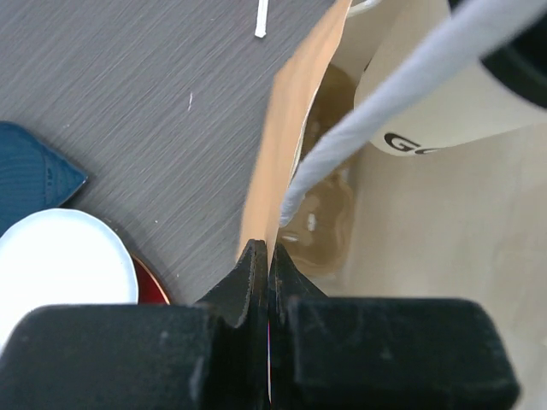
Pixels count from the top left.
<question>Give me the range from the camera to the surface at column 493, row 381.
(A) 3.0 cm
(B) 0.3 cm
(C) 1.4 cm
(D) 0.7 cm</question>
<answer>A</answer>
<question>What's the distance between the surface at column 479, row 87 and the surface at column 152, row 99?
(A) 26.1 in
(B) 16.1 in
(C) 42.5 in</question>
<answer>B</answer>
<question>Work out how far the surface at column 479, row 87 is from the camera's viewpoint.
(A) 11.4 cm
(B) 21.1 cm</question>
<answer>A</answer>
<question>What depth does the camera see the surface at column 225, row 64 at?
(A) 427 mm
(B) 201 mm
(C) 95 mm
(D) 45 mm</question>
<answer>A</answer>
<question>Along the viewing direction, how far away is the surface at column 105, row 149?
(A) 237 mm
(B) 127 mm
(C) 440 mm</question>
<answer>C</answer>
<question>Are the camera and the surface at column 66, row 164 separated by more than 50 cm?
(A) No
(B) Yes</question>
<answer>A</answer>
